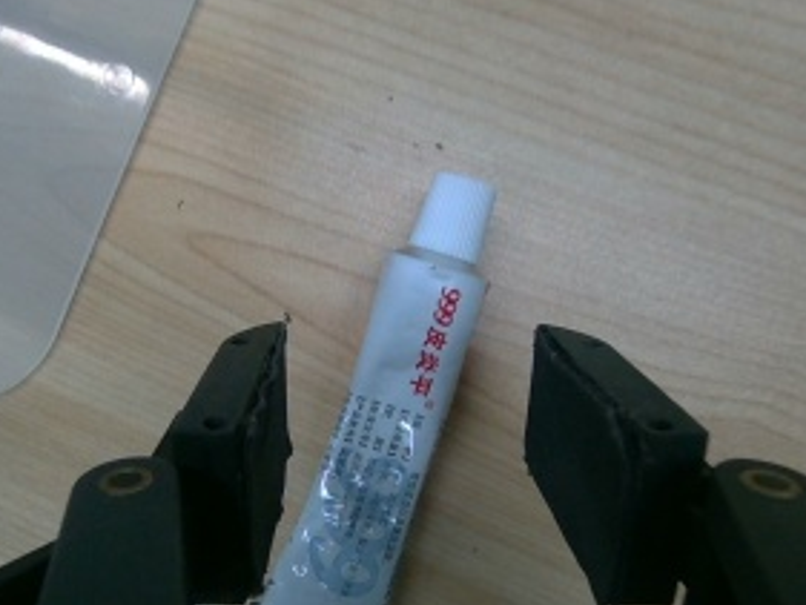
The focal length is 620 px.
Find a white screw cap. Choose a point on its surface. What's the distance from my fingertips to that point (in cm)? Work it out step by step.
Where the fingertips would meet: pixel (406, 380), depth ≈ 11.2 cm
White screw cap: pixel (457, 207), depth ≈ 12.7 cm
Forward = object depth − fingertip depth = 12.7 − 11.2 = 1.5 cm
Right of the fingertips ≈ 1.2 cm
Down from the fingertips ≈ -3.4 cm
Total distance = √(forward² + right² + down²) = √(1.5² + 1.2² + (-3.4)²) = 3.9 cm
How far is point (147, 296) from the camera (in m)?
0.15
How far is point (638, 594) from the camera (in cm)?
7.5
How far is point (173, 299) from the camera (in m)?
0.15
